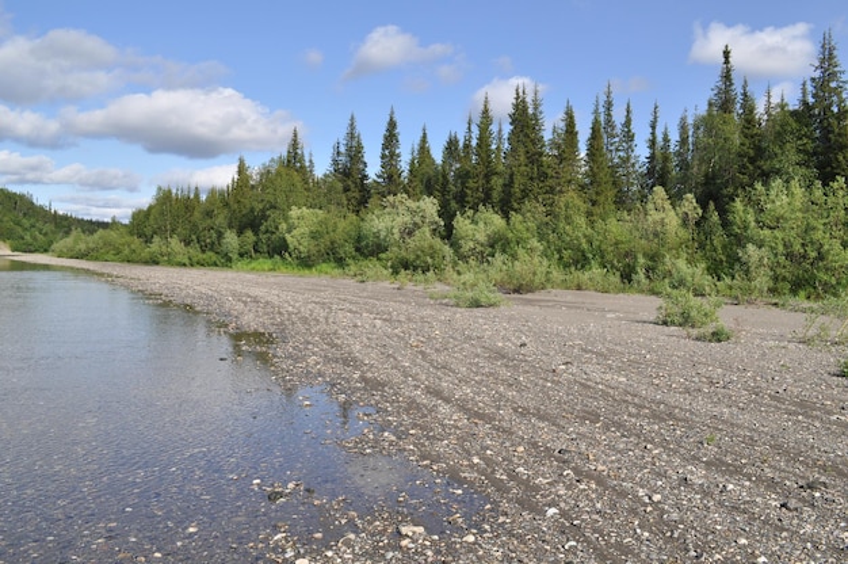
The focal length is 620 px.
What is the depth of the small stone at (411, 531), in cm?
652.3
